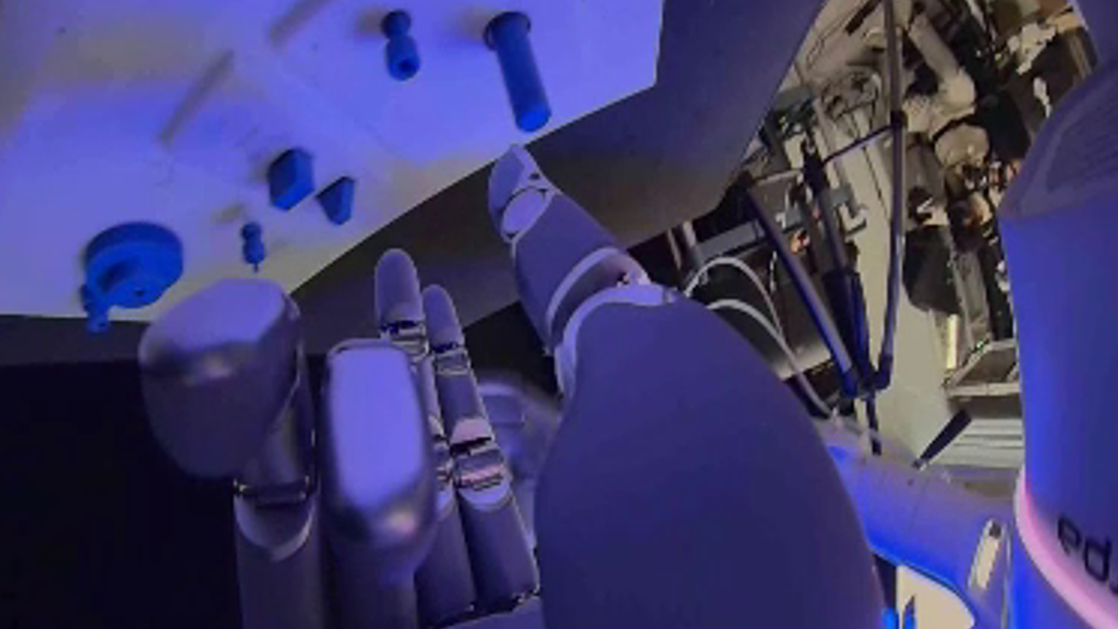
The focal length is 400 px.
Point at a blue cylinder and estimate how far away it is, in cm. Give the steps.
Position in the image: (505, 37)
Opposite edges: (503, 16), (530, 130)
Size in the image = √((530 − 503)² + (130 − 16)²) = 117 px
Physical size ≈ 4.7 cm
Distance = focal length × physical size / size in the image = 400 × 4.7 / 117 = 16.1 cm
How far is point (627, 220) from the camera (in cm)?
52.2
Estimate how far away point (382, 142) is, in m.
0.20
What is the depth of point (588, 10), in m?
0.17
